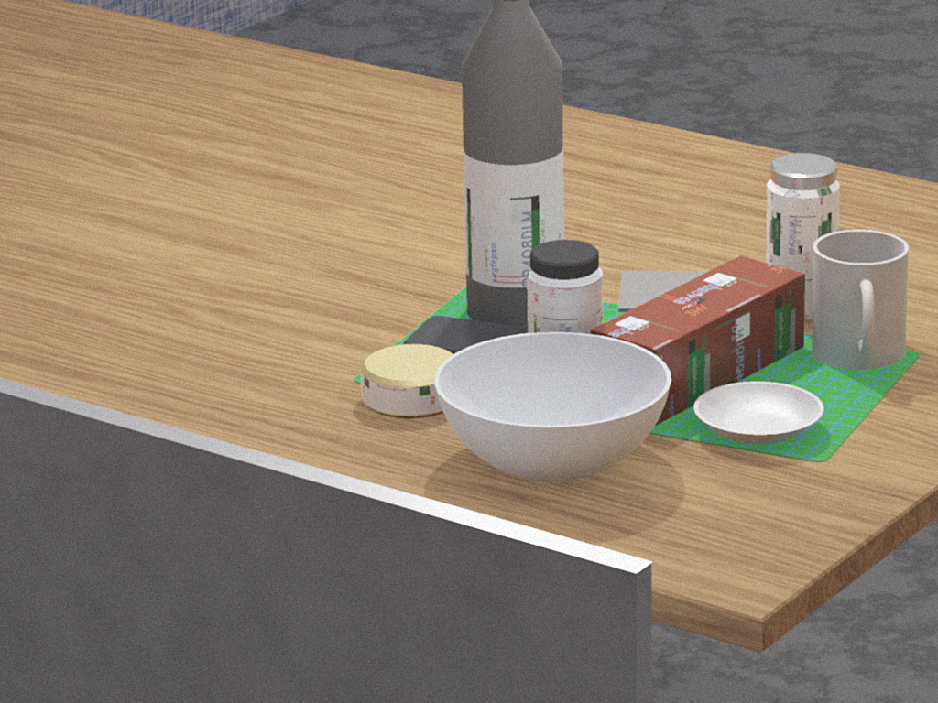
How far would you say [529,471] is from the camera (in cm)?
300.8

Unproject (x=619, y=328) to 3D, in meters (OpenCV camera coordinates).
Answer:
(0.126, -0.020, 3.149)

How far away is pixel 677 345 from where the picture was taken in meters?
3.129

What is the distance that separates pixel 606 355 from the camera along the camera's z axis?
3.126m

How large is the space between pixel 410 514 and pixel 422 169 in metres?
1.038

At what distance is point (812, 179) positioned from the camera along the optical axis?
10.752ft

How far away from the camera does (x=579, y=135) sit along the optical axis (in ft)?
12.451

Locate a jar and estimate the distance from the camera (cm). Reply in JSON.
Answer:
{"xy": [801, 212], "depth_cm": 328.6}

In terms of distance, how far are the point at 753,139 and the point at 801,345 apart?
272.0cm

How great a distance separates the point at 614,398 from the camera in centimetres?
311.8

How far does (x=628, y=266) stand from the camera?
346.5cm

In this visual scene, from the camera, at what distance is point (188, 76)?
3.986 meters

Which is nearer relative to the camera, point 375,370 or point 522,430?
point 522,430

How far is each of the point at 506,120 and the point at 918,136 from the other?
2801 millimetres

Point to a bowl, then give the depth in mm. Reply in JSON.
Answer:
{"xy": [758, 411], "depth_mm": 3147}

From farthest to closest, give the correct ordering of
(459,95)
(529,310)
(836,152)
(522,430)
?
1. (836,152)
2. (459,95)
3. (529,310)
4. (522,430)

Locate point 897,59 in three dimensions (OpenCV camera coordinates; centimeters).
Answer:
(72.0, -49.2, 632.0)

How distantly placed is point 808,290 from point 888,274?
4.94 inches

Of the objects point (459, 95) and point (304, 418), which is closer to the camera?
point (304, 418)
